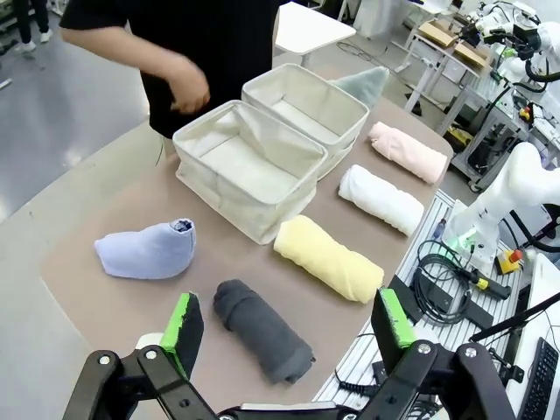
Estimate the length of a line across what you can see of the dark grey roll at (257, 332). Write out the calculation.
Actual span ≈ 8.1 cm
Edge pixels: (244, 346), (278, 313)
Span in the image = √((278 - 244)² + (346 - 313)²) = 47 px
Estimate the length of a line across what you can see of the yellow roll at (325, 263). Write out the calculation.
Actual span ≈ 8.1 cm
Edge pixels: (316, 278), (338, 243)
Span in the image = √((338 - 316)² + (278 - 243)²) = 41 px
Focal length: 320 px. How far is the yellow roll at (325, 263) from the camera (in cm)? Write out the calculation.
Depth = focal length · actual span / span in the image = 320 · 8.1 / 41 = 63.2 cm
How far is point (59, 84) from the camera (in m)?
2.119
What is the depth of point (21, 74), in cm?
212.6
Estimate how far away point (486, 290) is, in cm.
85.2
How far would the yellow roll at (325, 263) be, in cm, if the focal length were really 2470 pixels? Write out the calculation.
Depth = focal length · actual span / span in the image = 2470 · 8.1 / 41 = 488.0 cm
